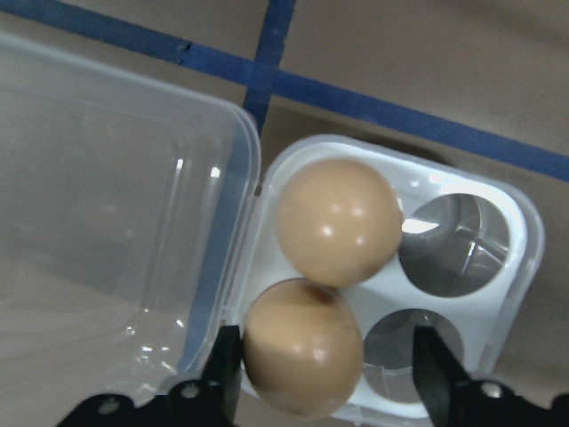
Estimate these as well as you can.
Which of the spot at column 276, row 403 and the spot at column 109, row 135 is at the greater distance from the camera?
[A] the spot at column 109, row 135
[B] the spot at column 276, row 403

[A] the spot at column 109, row 135

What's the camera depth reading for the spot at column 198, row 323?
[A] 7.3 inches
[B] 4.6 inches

[A] 7.3 inches

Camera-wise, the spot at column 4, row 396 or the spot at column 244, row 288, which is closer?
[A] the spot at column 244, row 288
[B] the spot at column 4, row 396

[A] the spot at column 244, row 288

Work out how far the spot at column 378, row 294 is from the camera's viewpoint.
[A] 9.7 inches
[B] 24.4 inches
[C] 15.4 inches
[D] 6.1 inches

[D] 6.1 inches

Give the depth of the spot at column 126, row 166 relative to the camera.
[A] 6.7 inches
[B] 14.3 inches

[A] 6.7 inches

